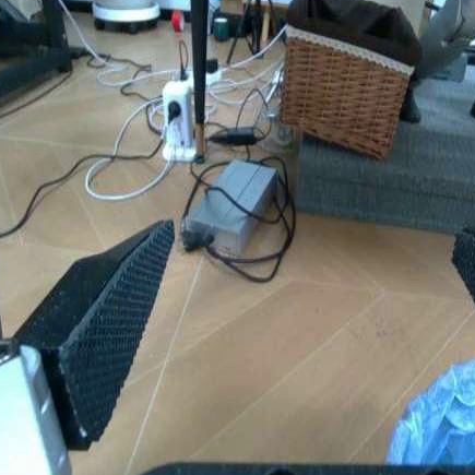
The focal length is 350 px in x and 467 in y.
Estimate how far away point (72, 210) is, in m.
0.84
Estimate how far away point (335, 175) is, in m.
0.84
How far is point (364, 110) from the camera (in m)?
0.83
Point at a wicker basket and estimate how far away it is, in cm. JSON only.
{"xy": [345, 91], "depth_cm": 81.8}
